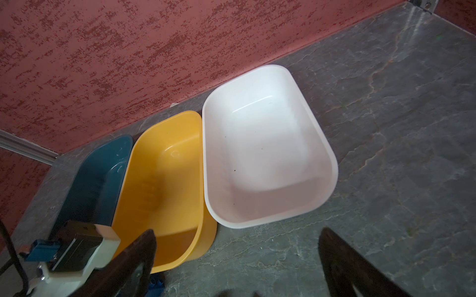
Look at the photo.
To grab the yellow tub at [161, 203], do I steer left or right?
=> left
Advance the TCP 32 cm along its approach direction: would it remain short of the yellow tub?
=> no
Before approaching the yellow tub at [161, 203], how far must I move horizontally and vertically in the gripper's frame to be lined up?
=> left: 13.9 cm, down: 15.3 cm
